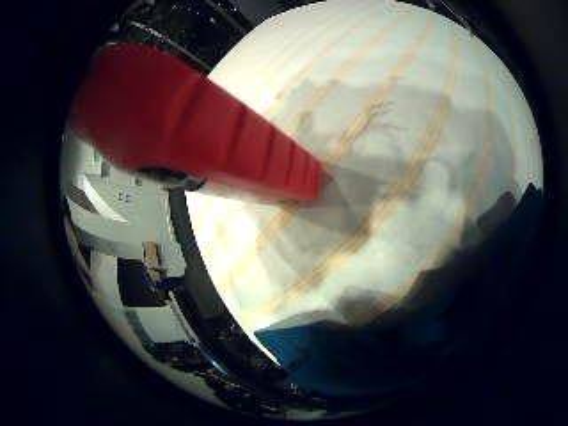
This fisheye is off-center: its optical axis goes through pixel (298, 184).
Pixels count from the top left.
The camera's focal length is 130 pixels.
- If you measured straight from point (212,203) to point (256,286) with a ruler, what would you get?
- ~6.3 inches
- If you stretched a string from point (270,71) straight to point (373,73), how long would it be?
- approx 8.4 inches
- Work out how far point (205,224) is from the camera's viewpoint.
- Estimated at 8.2 inches.
- is the camera less than 3 inches away from point (331,61)
(Y/N)
- N
- Is the distance from the camera to point (291,57) smaller than the distance from the camera to point (256,286)? (Y/N)
- N
- I want to know how far point (291,57) is from point (331,61).
- Straight line: 4.3 inches.
- Estimate the distance between the camera and point (373,73).
- Close to 5.1 inches.
